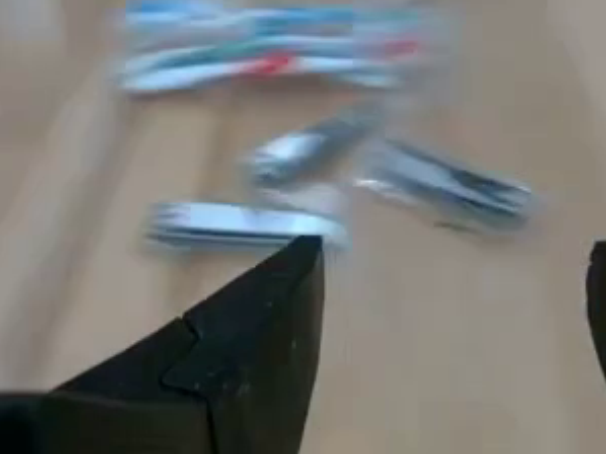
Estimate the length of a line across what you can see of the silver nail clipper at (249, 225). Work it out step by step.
Physical size: about 7.9 cm
Opposite edges: (148, 225), (341, 225)
Size in the image = 341 - 148 = 193 px
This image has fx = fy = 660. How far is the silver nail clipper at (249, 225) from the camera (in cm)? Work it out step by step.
Depth = focal length * physical size / size in the image = 660 * 7.9 / 193 = 27.0 cm
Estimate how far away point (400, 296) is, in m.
0.255
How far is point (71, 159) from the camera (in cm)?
31.0
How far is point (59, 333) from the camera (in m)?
0.243
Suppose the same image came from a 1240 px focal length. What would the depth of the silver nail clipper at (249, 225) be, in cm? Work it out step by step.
Depth = focal length * physical size / size in the image = 1240 * 7.9 / 193 = 50.8 cm
